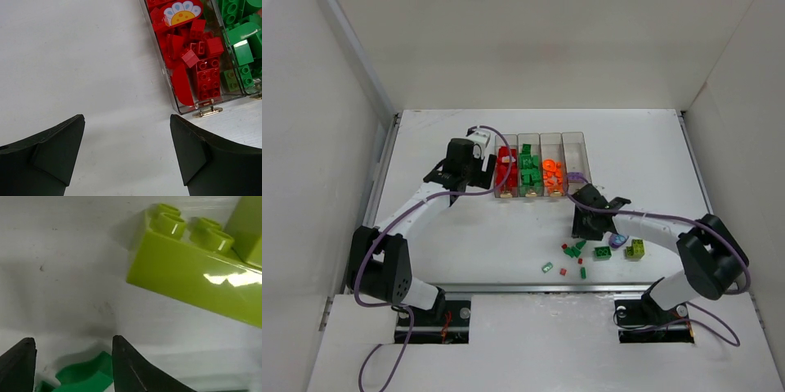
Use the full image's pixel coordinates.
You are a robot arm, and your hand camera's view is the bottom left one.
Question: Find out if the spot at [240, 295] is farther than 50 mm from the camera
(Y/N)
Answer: Y

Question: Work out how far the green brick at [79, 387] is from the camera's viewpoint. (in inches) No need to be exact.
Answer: 6 in

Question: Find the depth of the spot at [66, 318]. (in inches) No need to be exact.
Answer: 6 in

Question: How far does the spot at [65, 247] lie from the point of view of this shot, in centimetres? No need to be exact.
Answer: 13 cm

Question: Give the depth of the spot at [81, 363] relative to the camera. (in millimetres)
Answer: 161 mm

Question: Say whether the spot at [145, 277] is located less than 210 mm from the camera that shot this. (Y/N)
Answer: Y

